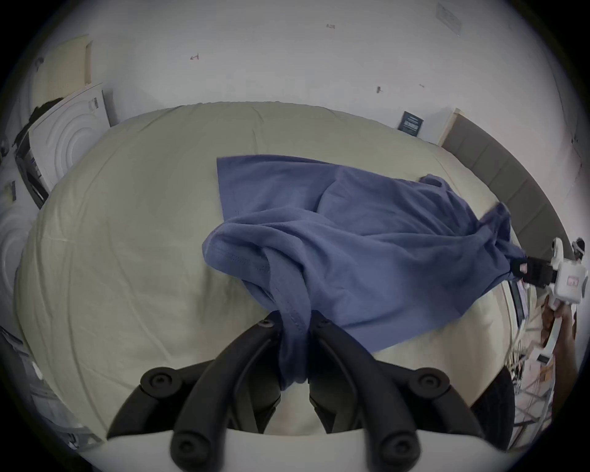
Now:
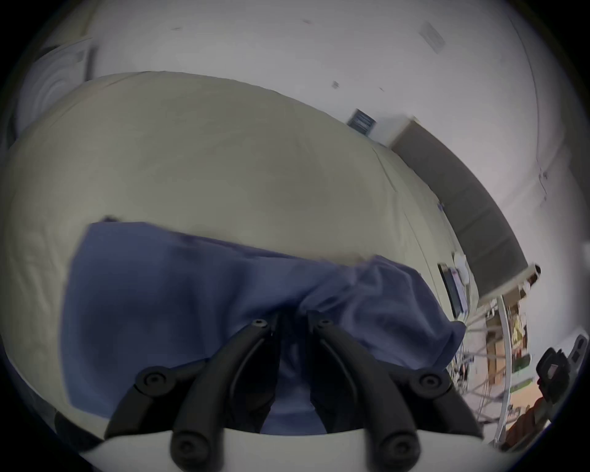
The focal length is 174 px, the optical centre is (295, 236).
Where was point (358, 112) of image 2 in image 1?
[406, 114]
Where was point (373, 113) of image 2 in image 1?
[419, 112]
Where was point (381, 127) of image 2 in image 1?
[428, 126]
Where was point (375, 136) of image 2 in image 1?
[425, 136]
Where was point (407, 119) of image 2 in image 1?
[452, 113]
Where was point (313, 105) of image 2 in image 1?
[364, 115]
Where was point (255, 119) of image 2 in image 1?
[350, 162]
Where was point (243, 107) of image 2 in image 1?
[330, 146]
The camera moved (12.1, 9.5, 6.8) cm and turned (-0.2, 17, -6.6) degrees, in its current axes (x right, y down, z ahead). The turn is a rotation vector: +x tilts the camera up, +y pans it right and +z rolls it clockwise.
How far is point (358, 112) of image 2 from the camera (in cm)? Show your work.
Same point in image 1: (406, 114)
Lens distortion: too large to triangulate
Estimated depth ≈ 88.0 cm
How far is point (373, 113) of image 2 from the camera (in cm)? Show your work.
Same point in image 1: (419, 112)
Lens distortion: too large to triangulate
Estimated depth ≈ 88.6 cm
